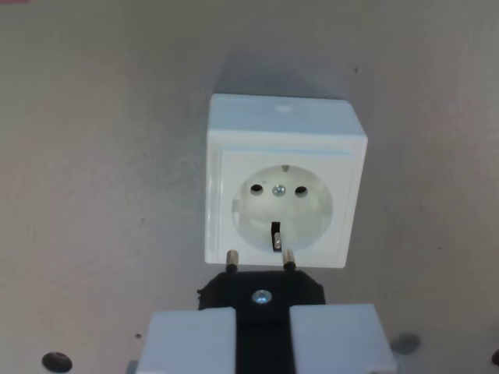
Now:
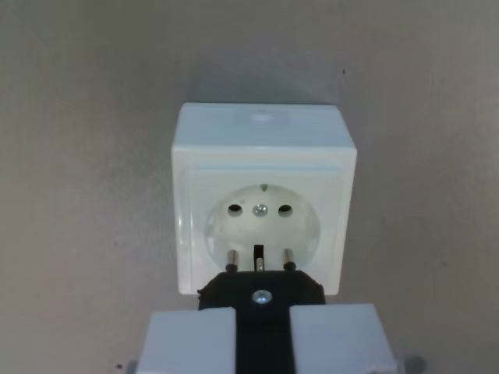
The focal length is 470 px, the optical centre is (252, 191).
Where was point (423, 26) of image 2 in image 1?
[429, 32]
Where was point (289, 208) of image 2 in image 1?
[305, 189]
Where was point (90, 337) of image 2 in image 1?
[116, 306]
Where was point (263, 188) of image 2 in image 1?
[285, 169]
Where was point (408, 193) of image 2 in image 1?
[410, 182]
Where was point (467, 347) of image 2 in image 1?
[459, 326]
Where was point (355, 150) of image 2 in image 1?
[365, 138]
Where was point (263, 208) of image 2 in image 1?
[281, 189]
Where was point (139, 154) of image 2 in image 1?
[170, 139]
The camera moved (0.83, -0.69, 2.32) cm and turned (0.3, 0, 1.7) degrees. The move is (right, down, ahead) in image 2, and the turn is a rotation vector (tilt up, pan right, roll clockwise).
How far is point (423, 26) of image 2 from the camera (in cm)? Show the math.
Same point in image 1: (429, 32)
Lens distortion: small
Corrected for the turn = (429, 32) rotated by (-0.3, 0, -1.7) degrees = (424, 30)
Disparity in y = 30 − 26 = 4 px, too small to triangulate
Depth ≈ 18.0 cm
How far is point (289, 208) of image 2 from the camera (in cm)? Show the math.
Same point in image 1: (305, 189)
Lens distortion: small
Corrected for the turn = (305, 189) rotated by (-0.3, 0, -1.7) degrees = (305, 190)
Disparity in y = 190 − 208 = -18 px
Pixels from centre = 190 − 191 = -1 px
Depth = (focal length × move down − pixels from centre × move ahead) / disparity = (470 × (-0.69) − (-1) × 2.32) / (-18) = (-324.3 − (-2.32)) / (-18) = -321.98 / (-18) = 17.9 cm
